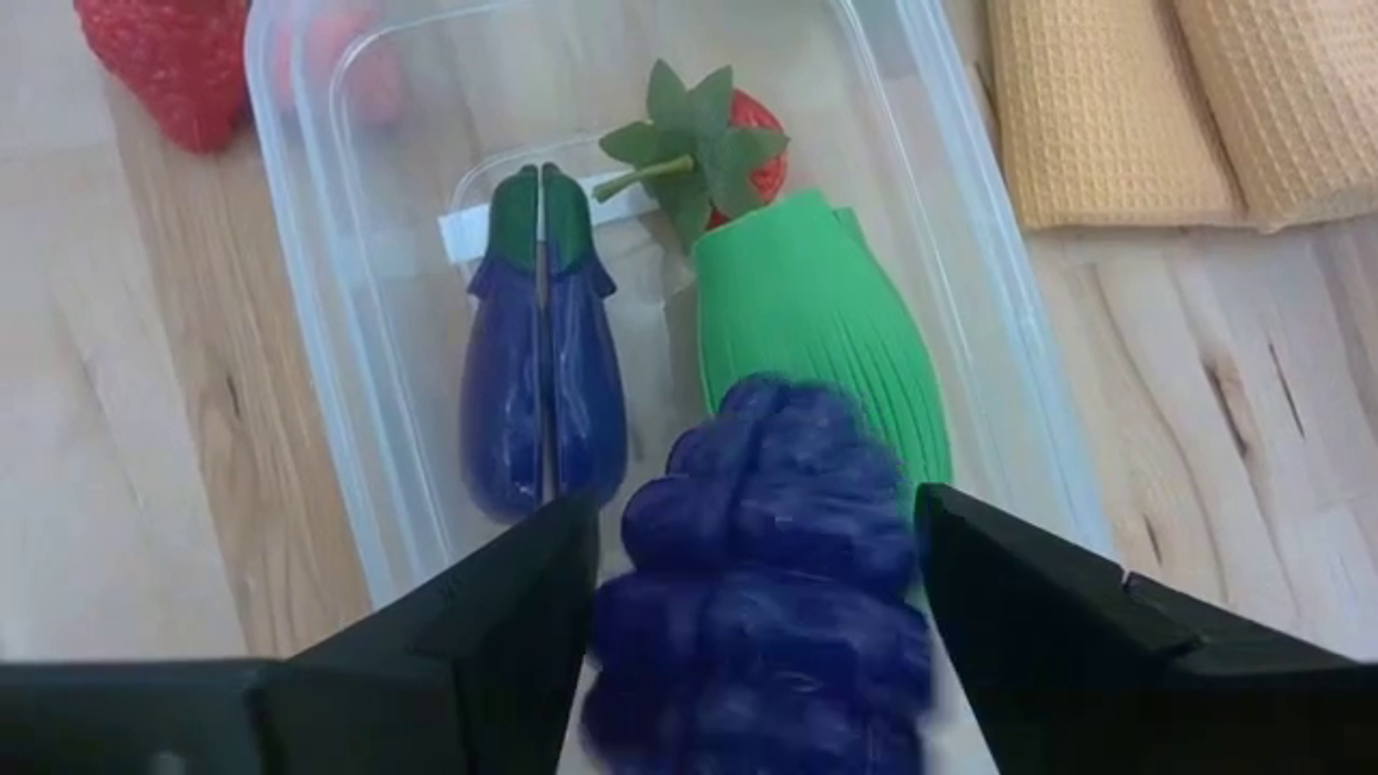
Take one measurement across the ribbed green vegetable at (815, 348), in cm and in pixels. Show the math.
Actual size ≈ 4.2 cm
Opposite edges: (703, 371), (917, 328)
Size in the image = √((917 − 703)² + (371 − 328)²) = 218 px
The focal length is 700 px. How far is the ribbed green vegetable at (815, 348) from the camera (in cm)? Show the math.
Depth = focal length × actual size / size in the image = 700 × 4.2 / 218 = 13.5 cm
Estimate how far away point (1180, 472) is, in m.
0.19
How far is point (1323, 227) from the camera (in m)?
0.21
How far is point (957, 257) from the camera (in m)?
0.19
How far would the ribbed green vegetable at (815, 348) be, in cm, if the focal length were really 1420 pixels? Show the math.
Depth = focal length × actual size / size in the image = 1420 × 4.2 / 218 = 27.4 cm
